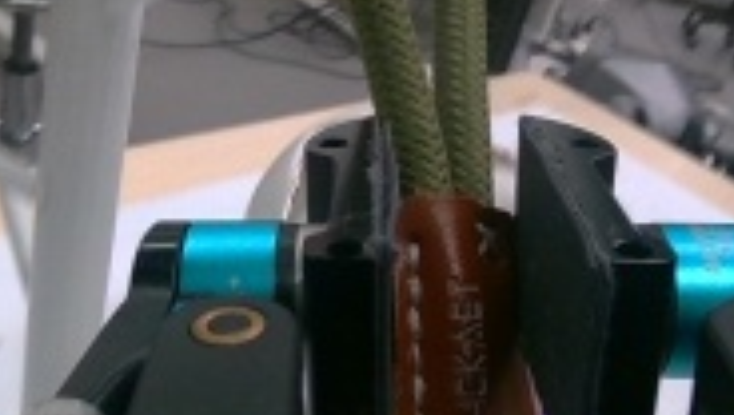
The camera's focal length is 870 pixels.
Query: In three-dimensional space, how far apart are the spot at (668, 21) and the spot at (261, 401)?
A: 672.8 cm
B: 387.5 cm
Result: B
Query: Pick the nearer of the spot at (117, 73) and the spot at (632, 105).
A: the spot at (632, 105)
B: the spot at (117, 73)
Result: B
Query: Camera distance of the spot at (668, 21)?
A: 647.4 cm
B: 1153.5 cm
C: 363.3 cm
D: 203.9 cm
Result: C
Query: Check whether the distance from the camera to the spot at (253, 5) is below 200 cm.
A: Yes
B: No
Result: B
